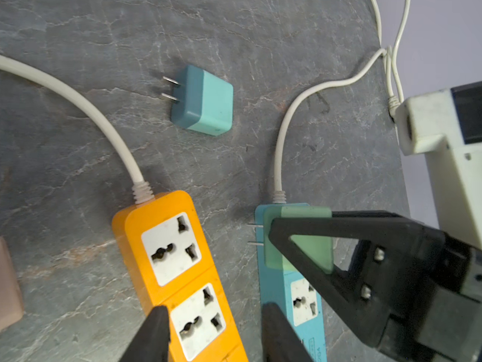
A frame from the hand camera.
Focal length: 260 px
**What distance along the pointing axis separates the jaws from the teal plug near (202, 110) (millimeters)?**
Roughly 134 millimeters

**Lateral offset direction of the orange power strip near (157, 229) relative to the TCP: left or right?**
Left

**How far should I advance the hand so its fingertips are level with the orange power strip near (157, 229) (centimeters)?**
Roughly 6.8 centimeters

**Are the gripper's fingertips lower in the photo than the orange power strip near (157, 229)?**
Yes

